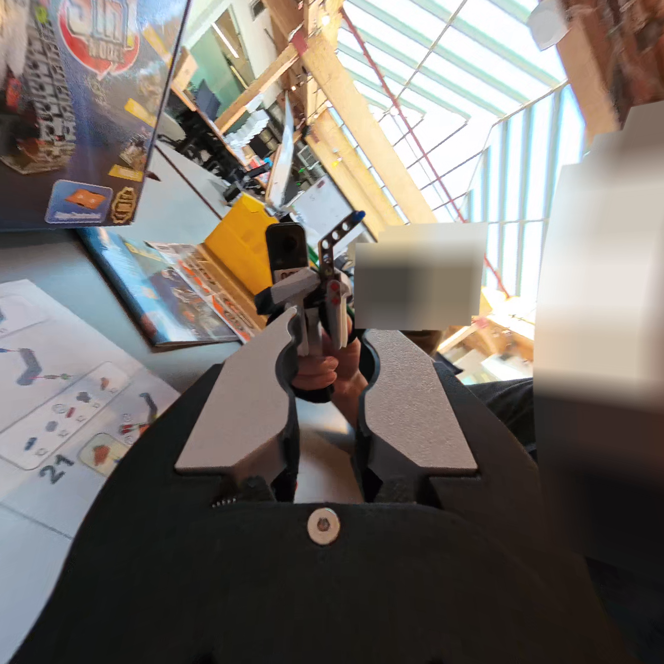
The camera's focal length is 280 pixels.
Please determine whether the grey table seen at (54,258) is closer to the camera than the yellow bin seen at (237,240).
yes
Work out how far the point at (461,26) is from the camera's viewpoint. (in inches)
It's about 180.2 inches away.
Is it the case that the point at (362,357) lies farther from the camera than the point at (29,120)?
no
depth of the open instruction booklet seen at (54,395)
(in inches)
The camera is 5.2 inches from the open instruction booklet seen at (54,395).
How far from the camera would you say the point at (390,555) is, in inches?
It's roughly 1.8 inches from the lens.
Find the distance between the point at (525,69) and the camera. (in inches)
The point at (525,69) sits about 172.2 inches away.
